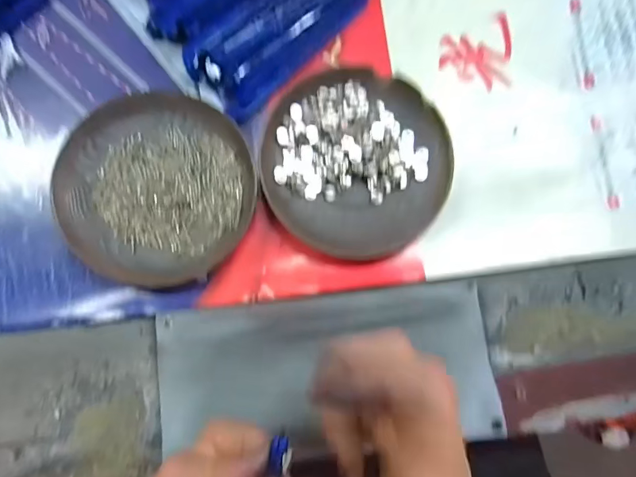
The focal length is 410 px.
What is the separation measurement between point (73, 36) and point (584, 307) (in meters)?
0.372

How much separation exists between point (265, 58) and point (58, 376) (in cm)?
23.5

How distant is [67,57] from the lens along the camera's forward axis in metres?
0.267

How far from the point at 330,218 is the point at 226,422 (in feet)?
0.428

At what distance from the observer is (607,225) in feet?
0.893

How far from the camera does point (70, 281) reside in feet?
0.804

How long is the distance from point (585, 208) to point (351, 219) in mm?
150

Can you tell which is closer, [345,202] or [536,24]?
[345,202]

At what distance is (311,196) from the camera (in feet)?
0.845

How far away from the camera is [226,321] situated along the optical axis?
0.791 ft

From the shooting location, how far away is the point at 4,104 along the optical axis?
26.1 centimetres

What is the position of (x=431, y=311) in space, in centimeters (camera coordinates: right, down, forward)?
(6.8, 4.5, 25.1)

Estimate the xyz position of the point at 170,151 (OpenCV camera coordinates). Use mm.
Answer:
(-92, -54, 256)

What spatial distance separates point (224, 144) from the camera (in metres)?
0.256

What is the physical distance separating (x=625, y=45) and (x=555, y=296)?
6.92 inches

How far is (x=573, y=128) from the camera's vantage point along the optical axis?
0.284 meters

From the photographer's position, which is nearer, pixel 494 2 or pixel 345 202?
pixel 345 202

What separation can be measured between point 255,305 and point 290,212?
0.060 metres

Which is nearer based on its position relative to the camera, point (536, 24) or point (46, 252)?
point (46, 252)

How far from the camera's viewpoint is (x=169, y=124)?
0.258 meters

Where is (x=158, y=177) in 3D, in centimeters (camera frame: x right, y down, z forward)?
(-9.8, -3.7, 25.2)
